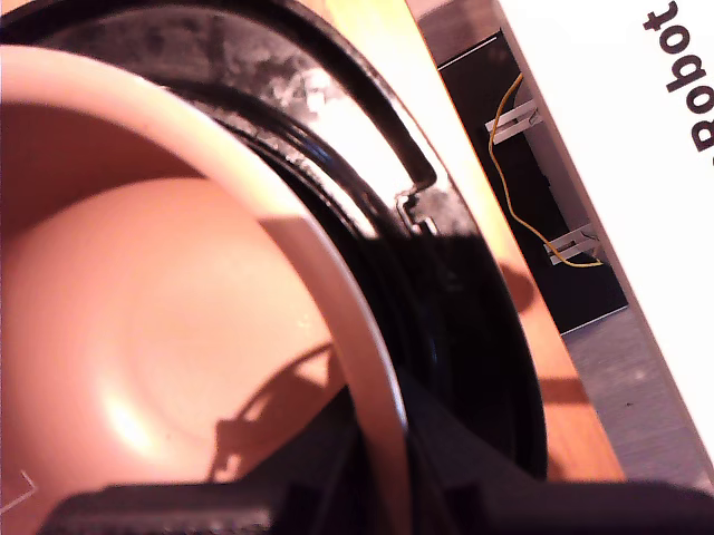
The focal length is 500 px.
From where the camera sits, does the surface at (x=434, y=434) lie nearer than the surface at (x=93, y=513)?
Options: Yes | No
No
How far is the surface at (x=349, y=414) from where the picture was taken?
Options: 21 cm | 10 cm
10 cm
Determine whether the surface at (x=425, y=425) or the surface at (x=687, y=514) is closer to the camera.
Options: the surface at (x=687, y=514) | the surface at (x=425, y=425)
the surface at (x=687, y=514)
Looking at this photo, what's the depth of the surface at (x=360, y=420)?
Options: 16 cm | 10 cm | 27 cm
10 cm
